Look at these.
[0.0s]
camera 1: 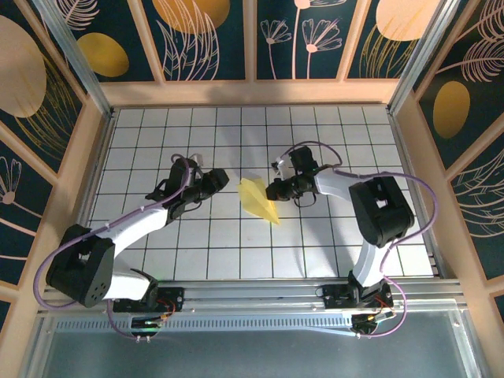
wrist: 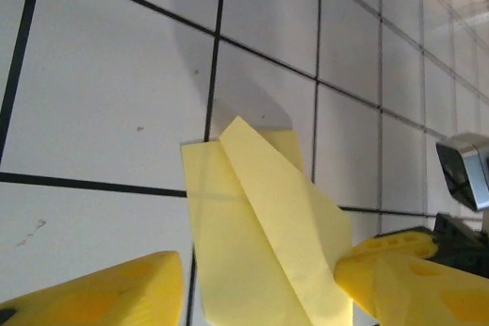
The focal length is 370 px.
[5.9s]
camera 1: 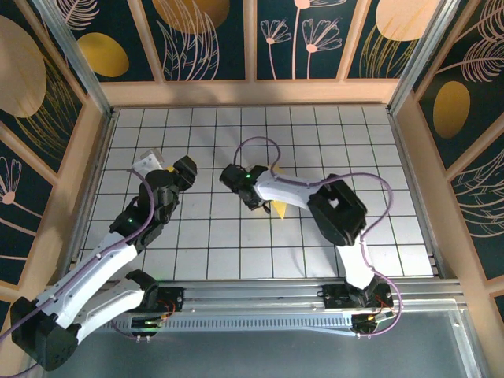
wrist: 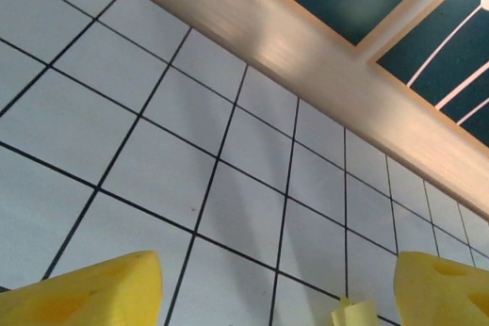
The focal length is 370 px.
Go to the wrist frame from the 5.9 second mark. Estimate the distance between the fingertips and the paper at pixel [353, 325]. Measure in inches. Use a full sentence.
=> The gap between the jaw tips and the paper at pixel [353, 325] is about 14.1 in.
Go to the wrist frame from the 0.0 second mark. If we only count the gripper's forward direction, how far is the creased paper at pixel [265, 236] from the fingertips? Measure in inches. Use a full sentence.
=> For the fingertips to be even with the creased paper at pixel [265, 236], the arm must advance 4.6 in.
